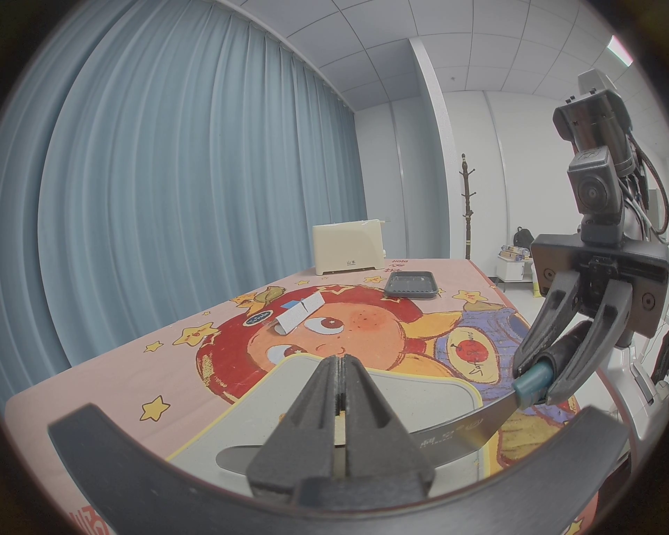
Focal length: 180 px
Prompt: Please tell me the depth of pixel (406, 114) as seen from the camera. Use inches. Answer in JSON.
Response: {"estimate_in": 85.1}

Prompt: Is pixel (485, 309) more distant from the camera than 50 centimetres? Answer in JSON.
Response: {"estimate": false}

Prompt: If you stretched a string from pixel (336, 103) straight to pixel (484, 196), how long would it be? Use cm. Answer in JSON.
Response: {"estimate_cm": 241.1}

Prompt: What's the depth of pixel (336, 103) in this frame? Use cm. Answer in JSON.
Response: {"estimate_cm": 199.2}

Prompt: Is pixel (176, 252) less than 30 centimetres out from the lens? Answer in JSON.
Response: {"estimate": false}

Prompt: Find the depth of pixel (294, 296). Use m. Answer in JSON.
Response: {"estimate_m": 0.410}

